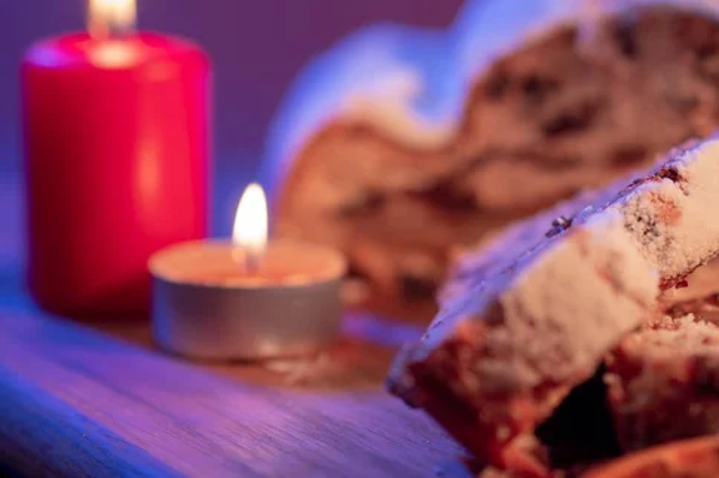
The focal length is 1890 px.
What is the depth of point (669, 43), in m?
0.428
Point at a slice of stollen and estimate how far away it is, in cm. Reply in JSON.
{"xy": [578, 294], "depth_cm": 29.9}
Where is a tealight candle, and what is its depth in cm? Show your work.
Position in the image: (245, 293)
Endpoints: (153, 302), (340, 282)
Size in the image = √((340 - 153)² + (302 - 282)²) = 188 px
Actual size ≈ 3.8 cm
Distance = focal length · actual size / size in the image = 1890 · 3.8 / 188 = 38.2 cm
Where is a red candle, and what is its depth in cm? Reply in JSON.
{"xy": [112, 147], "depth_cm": 40.2}
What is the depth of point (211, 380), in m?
0.369
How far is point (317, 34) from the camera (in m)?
0.581
